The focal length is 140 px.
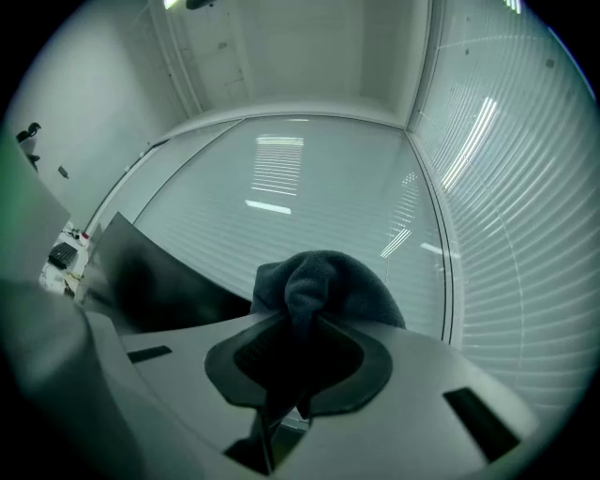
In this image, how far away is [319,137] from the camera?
0.652 meters

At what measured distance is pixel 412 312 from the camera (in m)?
0.246

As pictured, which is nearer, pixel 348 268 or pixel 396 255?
pixel 348 268

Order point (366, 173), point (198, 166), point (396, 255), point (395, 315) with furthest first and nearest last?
1. point (198, 166)
2. point (366, 173)
3. point (396, 255)
4. point (395, 315)

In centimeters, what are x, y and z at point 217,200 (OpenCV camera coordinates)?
(-31.2, -13.8, 48.2)

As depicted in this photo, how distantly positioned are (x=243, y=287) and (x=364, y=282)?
30.8 centimetres

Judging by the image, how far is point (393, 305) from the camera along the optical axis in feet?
0.256

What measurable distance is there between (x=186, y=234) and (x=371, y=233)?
0.596 metres

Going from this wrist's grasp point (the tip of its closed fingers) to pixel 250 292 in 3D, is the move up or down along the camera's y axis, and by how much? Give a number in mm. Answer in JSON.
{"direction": "down", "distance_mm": 80}

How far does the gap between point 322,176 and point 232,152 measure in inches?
21.98

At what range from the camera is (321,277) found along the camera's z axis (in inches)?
3.58

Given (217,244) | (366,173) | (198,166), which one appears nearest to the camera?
(217,244)

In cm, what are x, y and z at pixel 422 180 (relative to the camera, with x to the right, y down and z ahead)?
(49.4, -22.8, 44.6)

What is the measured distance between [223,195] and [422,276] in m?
0.684

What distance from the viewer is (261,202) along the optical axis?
44.7 centimetres

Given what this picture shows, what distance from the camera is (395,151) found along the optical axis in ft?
1.827

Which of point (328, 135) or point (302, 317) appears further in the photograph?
point (328, 135)

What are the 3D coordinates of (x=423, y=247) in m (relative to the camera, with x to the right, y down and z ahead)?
(0.339, 0.029, 0.318)

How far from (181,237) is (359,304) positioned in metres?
0.567

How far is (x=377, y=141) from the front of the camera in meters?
0.610

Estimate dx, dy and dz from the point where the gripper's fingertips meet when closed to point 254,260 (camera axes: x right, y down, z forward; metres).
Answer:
(-0.112, 0.008, 0.245)

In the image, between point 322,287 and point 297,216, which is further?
point 297,216

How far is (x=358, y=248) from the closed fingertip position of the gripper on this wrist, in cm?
27.8

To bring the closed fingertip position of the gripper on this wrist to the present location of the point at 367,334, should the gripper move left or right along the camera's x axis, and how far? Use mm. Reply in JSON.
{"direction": "right", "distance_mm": 40}

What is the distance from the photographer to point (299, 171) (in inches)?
20.17

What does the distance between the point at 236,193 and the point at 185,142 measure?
1304 mm

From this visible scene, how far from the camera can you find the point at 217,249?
37.6 cm
